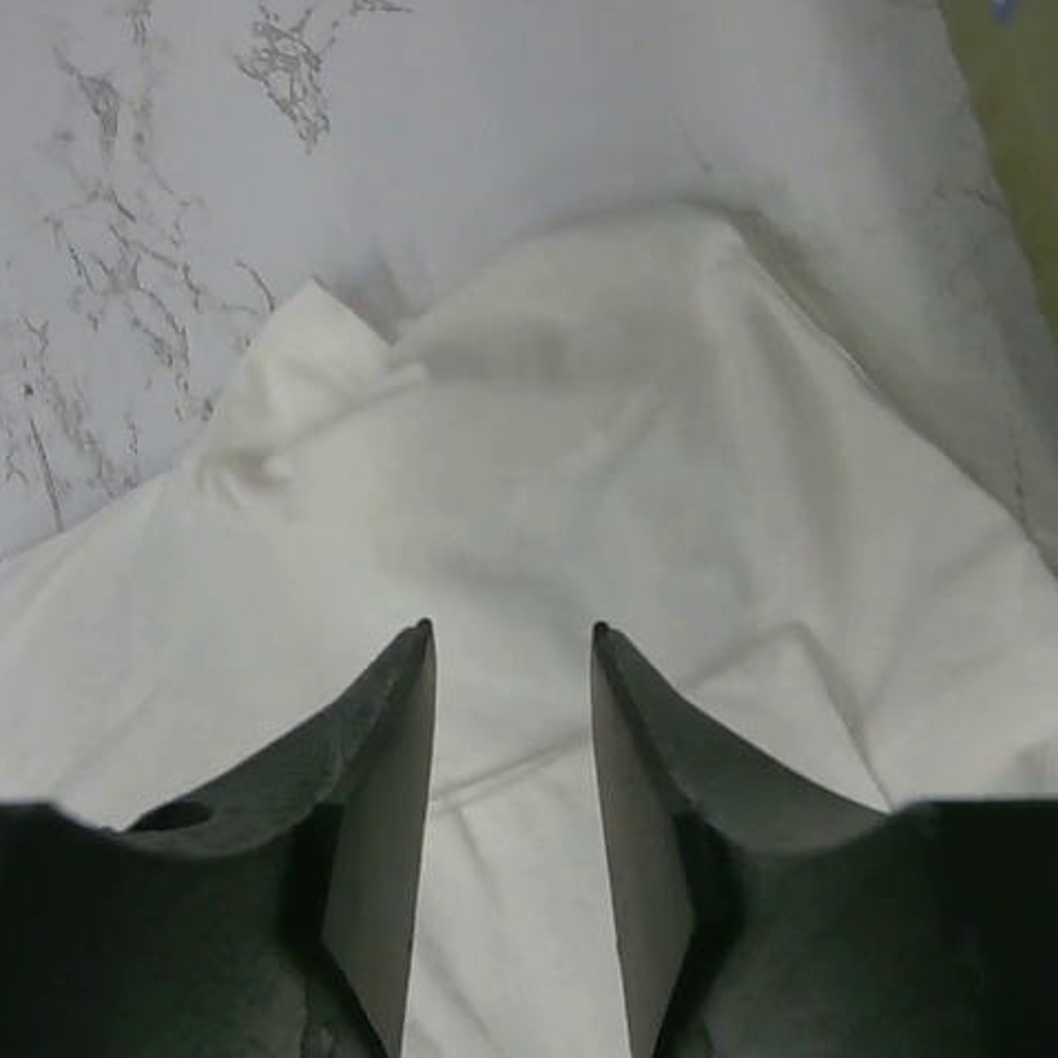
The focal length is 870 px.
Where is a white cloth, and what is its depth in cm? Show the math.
Pixel: (618, 432)
Endpoints: (301, 293), (619, 985)
Span in the image = sqrt((619 - 301)^2 + (985 - 293)^2) = 762 px
Actual span: about 23.8 cm
Distance from the camera = focal length * actual span / span in the image = 870 * 23.8 / 762 = 27.2 cm
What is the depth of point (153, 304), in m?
0.318
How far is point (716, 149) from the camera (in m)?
0.253
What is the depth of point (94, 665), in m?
0.326
